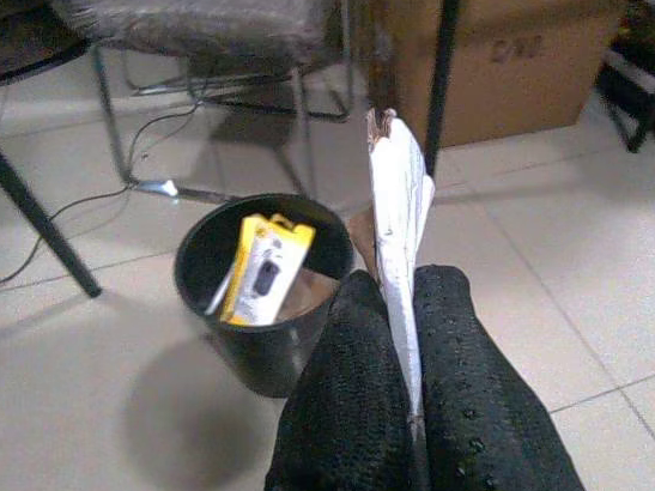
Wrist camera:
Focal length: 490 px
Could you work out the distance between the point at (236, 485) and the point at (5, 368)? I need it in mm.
490 millimetres.

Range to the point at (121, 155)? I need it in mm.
1146 millimetres.

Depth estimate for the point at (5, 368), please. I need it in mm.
908 millimetres.

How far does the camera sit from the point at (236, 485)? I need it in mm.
764 millimetres.

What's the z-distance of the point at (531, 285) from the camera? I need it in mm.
979 millimetres.

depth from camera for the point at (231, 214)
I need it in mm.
791 millimetres.

